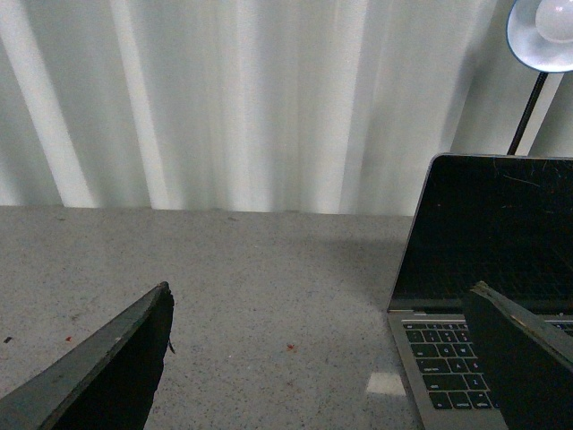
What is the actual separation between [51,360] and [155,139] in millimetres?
331

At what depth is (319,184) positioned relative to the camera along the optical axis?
24.07 inches

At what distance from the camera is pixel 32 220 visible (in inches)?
22.81

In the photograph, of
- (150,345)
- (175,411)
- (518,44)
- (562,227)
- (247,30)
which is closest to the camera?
(150,345)

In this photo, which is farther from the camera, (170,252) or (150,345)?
(170,252)

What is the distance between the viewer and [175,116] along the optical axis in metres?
0.549

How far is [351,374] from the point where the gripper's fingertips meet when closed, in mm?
299

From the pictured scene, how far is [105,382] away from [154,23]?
0.523 m

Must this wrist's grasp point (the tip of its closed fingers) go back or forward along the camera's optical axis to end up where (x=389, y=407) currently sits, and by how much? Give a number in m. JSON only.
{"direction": "forward", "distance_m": 0.231}

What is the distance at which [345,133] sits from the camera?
55.0 centimetres

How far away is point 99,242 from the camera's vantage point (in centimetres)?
53.6

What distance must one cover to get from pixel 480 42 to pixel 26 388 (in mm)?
602

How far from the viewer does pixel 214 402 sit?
329 mm

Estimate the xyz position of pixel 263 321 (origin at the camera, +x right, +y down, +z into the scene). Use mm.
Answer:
(-26, 118, 419)

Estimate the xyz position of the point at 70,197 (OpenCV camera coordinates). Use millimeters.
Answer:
(-376, -40, 618)

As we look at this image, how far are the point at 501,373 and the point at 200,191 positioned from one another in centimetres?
58.8

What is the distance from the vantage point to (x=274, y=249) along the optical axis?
0.541 meters

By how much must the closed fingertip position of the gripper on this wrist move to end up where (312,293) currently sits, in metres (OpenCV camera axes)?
(0.026, 0.073, 0.362)

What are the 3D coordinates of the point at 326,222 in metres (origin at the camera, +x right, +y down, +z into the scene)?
(0.070, 0.004, 0.616)

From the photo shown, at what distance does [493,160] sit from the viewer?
317mm

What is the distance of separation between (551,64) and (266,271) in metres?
0.422

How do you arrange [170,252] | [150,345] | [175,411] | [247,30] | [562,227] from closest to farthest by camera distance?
1. [150,345]
2. [175,411]
3. [562,227]
4. [247,30]
5. [170,252]

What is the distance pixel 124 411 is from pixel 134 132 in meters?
0.573

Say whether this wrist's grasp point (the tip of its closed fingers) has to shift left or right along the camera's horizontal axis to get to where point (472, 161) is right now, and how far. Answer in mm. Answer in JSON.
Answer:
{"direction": "right", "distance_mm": 158}

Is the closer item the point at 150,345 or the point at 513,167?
the point at 150,345

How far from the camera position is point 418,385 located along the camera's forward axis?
0.351 meters

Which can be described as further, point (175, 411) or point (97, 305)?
point (97, 305)
